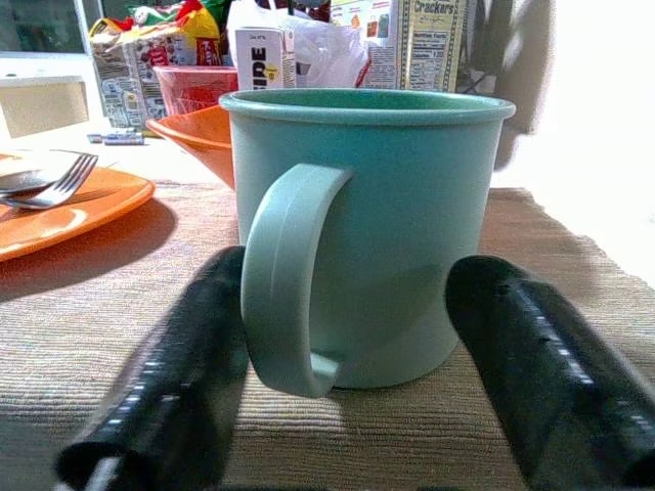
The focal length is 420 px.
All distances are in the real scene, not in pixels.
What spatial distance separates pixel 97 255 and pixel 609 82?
298 millimetres

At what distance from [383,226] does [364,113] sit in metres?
0.026

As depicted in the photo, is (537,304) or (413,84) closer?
(537,304)

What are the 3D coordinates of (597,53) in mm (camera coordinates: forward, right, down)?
(260, 170, -117)

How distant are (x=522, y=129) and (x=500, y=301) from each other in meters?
0.328

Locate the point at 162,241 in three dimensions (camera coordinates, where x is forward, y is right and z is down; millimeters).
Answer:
(213, -83, 0)

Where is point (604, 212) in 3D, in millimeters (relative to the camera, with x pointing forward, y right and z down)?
(227, 152, -16)

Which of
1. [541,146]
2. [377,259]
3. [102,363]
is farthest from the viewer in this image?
[541,146]

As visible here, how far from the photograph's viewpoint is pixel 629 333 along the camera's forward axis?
142mm

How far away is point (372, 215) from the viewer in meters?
0.097

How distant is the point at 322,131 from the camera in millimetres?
92

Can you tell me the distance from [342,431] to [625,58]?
256mm

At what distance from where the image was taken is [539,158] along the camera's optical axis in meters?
0.313

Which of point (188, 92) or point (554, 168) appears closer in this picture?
point (554, 168)

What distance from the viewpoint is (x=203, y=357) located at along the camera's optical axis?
0.061 meters

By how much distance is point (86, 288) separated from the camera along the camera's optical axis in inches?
6.61

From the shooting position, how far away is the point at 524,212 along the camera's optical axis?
0.253m

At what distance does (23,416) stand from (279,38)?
1.007 feet

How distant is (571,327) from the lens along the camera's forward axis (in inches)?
2.51

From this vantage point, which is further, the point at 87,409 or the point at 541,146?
the point at 541,146

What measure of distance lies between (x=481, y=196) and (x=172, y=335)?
0.088 metres

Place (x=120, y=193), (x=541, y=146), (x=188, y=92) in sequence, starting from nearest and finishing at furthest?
(x=120, y=193) → (x=541, y=146) → (x=188, y=92)

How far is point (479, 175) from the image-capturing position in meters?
0.109
